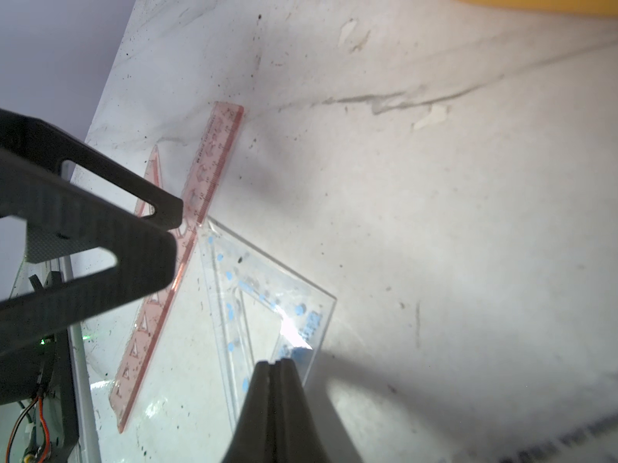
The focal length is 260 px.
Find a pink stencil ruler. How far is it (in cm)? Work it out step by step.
Pixel: (224, 122)
Endpoints: (115, 413), (231, 104)
Size in pixels = √((231 - 115)² + (413 - 104)²) = 330 px
Real size ≈ 20.9 cm
Distance = focal length · real size / size in pixels = 260 · 20.9 / 330 = 16.5 cm
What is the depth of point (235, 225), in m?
0.136
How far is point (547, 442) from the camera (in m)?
0.058
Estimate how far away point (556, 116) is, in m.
0.066
